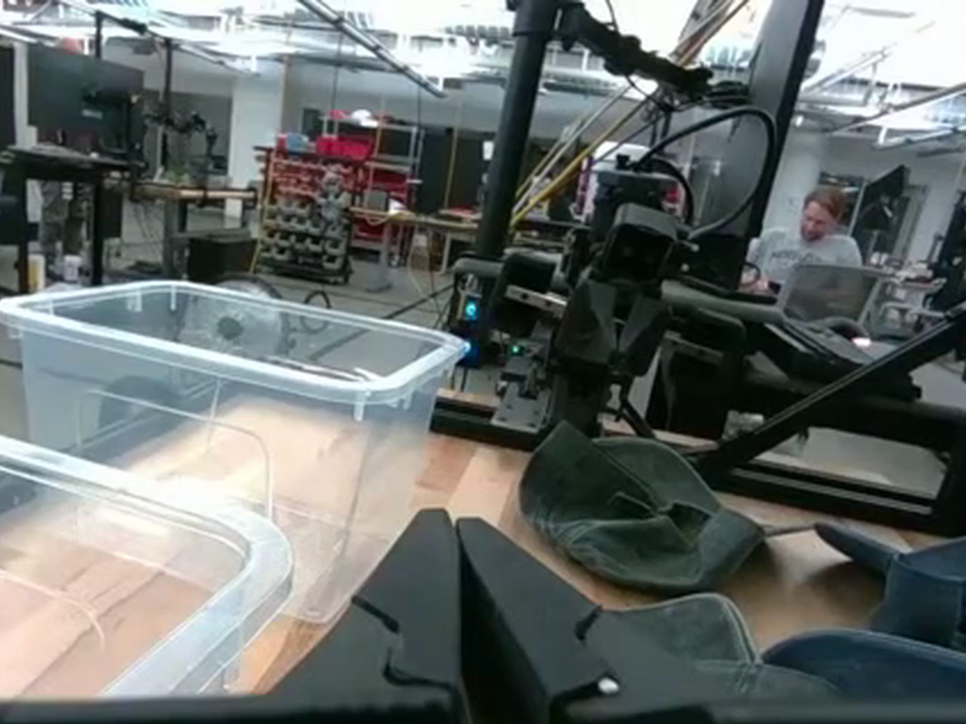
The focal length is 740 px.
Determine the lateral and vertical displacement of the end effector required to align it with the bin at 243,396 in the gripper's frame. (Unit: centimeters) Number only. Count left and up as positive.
[9.2, -6.8]
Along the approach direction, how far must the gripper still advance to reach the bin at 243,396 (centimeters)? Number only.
27.8
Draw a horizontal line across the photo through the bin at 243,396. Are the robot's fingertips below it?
yes
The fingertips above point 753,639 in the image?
yes
